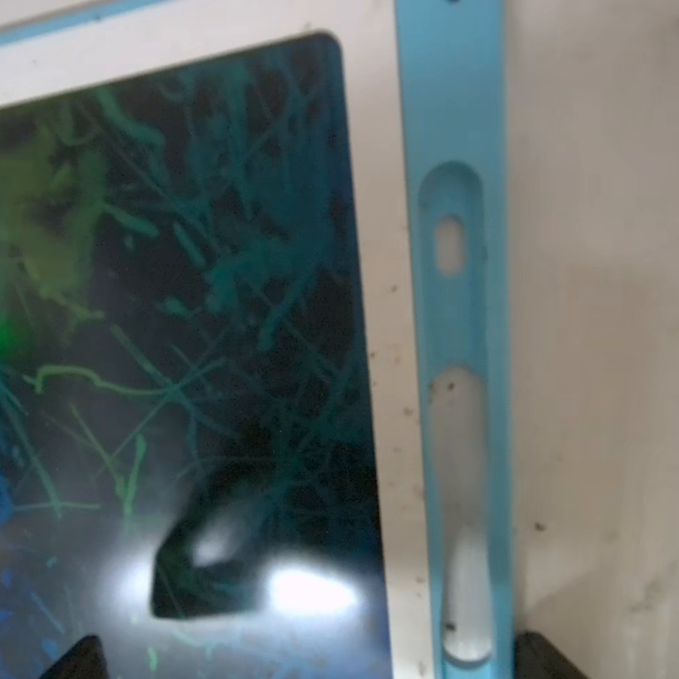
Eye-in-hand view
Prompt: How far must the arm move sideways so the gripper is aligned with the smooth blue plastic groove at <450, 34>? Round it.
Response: 1 in to the right.

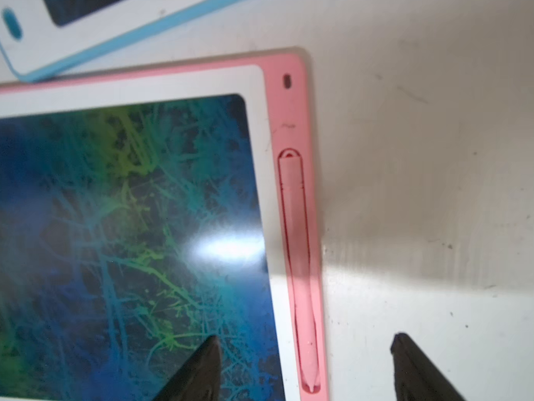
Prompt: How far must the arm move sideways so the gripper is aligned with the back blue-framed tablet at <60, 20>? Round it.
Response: 4 in to the left.

